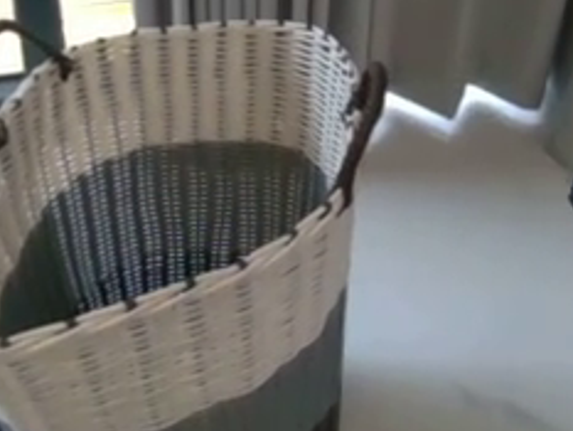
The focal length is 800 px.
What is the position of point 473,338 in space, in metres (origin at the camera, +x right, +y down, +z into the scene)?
(0.288, 0.191, 1.282)

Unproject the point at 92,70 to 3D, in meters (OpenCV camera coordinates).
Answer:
(-0.260, -0.194, 1.033)

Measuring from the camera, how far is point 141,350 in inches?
27.90

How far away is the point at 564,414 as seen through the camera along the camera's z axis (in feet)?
3.847

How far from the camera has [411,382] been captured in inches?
47.38

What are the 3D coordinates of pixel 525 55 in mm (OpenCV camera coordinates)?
(511, -347, 1763)

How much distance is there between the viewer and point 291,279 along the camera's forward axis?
0.758 metres

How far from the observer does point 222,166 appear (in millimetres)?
1173

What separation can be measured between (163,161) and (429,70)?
0.820 metres

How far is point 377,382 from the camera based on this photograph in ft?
3.933

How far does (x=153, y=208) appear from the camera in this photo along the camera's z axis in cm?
117.2

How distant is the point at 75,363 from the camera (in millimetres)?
686

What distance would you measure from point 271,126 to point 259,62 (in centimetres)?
9.6

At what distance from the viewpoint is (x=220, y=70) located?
1104 millimetres
